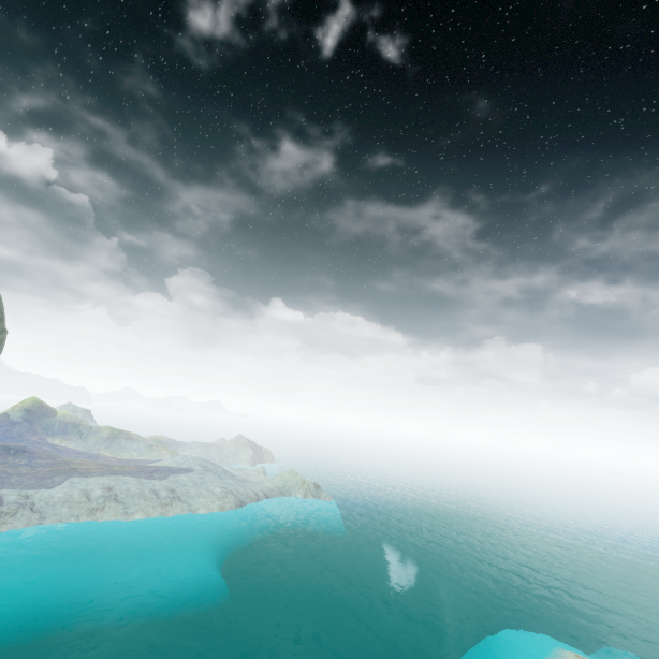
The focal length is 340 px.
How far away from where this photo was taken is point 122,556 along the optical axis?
33.3 metres

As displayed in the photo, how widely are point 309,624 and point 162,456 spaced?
3980 centimetres

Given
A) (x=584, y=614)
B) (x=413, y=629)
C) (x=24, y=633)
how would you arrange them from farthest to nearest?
(x=584, y=614), (x=413, y=629), (x=24, y=633)

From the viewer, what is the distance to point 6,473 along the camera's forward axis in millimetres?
38874

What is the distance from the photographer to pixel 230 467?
7180 cm

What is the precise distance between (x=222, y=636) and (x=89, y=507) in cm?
2015

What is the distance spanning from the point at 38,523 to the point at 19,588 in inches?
381

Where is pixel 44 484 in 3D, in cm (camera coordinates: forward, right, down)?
(3893, -3257, 1786)

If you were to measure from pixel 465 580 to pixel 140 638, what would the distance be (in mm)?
52335

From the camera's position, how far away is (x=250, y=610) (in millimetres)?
40446

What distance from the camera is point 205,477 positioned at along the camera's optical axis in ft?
175

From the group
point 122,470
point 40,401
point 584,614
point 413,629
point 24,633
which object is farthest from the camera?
point 40,401

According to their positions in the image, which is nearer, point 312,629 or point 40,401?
point 312,629

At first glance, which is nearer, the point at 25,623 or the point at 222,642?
the point at 25,623

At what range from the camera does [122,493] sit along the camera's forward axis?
137 ft

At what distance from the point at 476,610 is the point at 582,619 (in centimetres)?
1542

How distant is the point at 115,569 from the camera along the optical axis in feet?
102

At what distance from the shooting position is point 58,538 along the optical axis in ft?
111

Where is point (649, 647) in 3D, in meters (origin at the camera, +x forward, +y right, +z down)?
(45.83, 42.05, 42.03)

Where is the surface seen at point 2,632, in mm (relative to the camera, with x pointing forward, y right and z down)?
(24188, -23185, 21582)

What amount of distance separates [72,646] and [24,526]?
13.4 metres

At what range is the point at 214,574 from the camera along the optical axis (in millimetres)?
33721

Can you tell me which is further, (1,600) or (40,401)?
(40,401)
